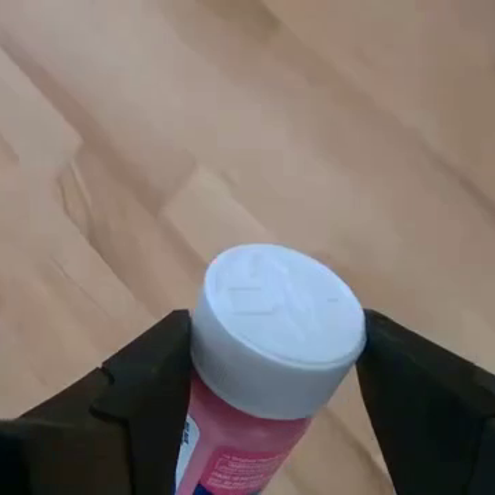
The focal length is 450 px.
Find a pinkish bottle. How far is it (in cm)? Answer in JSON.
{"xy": [274, 345], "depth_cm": 8.6}
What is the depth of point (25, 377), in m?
0.316
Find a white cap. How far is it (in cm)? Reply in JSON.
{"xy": [281, 316], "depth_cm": 9.3}
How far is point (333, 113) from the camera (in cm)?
25.2
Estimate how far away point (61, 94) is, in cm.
31.4
